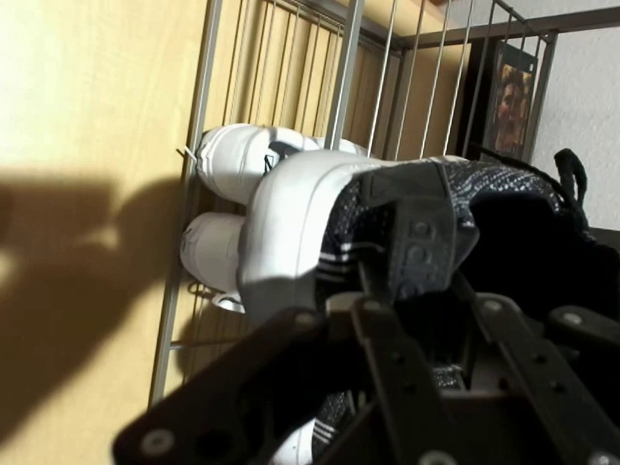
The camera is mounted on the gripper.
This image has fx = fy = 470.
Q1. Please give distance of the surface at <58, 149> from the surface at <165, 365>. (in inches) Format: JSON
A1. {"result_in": 9.9}

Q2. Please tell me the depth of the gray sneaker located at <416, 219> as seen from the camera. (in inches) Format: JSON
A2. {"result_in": 5.4}

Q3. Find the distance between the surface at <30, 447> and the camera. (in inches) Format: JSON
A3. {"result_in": 17.8}

